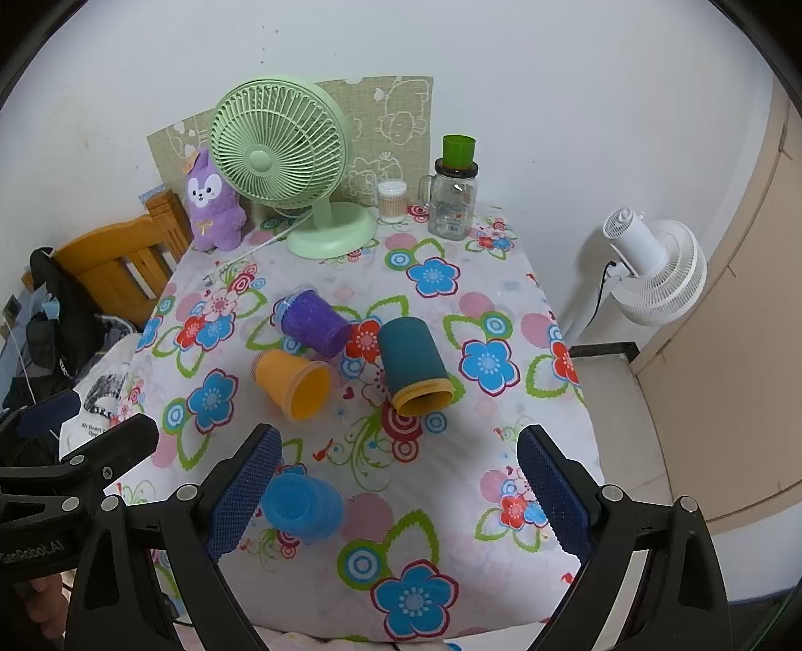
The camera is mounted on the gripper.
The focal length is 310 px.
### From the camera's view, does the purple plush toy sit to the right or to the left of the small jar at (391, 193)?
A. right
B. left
B

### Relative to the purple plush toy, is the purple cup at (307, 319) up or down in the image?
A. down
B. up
A

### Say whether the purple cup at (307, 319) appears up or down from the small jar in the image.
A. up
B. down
B

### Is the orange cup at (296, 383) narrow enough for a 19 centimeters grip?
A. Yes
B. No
A

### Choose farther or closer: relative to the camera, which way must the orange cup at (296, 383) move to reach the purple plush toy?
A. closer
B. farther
B

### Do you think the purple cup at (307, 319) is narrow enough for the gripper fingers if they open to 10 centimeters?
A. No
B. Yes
B

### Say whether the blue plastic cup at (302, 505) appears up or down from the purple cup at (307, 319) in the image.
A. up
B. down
B

